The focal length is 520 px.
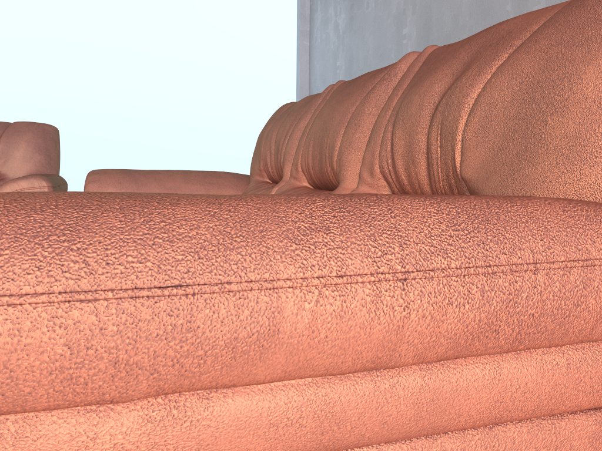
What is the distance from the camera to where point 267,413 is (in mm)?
393

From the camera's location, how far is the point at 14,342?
313 mm

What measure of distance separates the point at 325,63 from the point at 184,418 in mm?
4239

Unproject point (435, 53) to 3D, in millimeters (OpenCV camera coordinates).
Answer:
(299, -384, 1161)

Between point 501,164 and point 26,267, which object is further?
point 501,164

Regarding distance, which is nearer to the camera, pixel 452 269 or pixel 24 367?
pixel 24 367

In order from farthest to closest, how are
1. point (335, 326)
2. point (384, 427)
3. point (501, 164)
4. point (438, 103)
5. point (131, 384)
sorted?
point (438, 103) > point (501, 164) > point (384, 427) > point (335, 326) > point (131, 384)

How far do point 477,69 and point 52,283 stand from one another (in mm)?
780

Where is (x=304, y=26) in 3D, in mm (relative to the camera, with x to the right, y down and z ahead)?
(29, -1789, 4686)

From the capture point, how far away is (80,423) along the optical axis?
355 millimetres

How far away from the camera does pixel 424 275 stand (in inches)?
15.6

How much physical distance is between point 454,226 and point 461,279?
44mm

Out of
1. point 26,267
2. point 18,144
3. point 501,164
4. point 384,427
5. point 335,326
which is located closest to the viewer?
point 26,267

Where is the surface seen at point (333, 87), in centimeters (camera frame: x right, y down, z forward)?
(11, -46, 173)

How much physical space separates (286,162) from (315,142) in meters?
0.29

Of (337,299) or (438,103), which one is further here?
(438,103)

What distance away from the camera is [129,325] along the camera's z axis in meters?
0.33

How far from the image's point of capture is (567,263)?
44cm

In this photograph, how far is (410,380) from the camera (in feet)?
1.42

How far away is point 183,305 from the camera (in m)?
0.34

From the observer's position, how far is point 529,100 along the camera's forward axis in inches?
28.9

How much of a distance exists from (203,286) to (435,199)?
22 centimetres

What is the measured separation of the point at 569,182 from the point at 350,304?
42 cm
